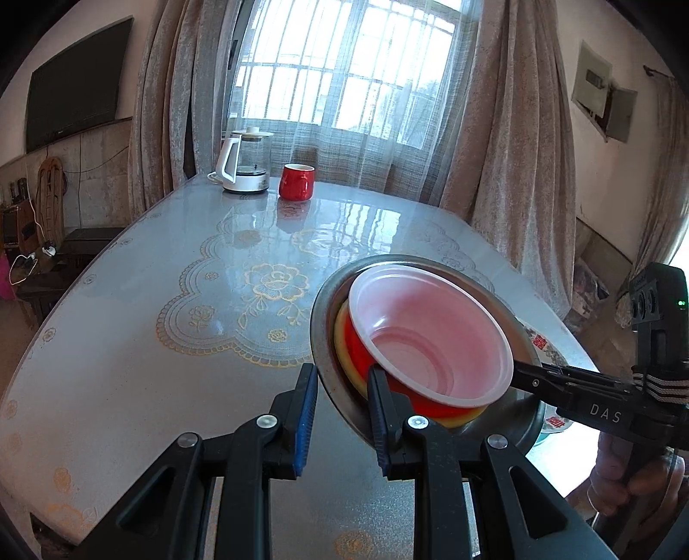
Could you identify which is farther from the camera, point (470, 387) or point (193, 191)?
point (193, 191)

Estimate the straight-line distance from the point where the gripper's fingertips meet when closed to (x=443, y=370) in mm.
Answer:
89

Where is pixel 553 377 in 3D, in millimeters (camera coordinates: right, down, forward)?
(134, 48, 122)

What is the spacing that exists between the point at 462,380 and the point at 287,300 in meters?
0.235

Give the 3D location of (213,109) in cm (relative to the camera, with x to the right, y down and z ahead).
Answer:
(-51.2, -75.8, 75.1)

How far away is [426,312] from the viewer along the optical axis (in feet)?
0.640

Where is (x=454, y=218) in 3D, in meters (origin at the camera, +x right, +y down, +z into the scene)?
(0.411, -0.305, 0.882)

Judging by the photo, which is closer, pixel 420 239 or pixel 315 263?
pixel 315 263

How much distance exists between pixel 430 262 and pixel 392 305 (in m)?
0.059

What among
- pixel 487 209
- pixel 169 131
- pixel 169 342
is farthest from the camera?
pixel 487 209

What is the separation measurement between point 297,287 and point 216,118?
3.136 ft

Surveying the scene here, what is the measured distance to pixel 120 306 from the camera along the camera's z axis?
249mm

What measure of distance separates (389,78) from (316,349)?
51.23 inches

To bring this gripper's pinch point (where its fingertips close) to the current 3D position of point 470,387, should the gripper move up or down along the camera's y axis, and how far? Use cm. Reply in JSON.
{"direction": "down", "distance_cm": 2.2}

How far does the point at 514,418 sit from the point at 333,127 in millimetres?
1199

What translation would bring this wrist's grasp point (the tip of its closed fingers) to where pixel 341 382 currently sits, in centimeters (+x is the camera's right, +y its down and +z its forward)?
(0.0, 0.3, -1.2)

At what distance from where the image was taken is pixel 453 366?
17.7cm

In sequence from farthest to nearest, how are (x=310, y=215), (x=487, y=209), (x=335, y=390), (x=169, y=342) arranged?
(x=487, y=209), (x=310, y=215), (x=169, y=342), (x=335, y=390)

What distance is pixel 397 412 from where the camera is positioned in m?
0.087

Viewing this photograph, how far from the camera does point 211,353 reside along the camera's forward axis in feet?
0.794

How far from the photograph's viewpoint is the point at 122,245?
13.68 inches

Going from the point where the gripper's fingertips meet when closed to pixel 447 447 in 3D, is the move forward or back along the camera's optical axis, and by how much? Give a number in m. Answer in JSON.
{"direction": "back", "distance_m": 0.067}

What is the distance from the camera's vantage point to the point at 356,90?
0.918 m

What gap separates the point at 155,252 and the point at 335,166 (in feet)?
2.965

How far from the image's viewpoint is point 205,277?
33.3 cm

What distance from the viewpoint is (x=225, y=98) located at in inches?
30.13
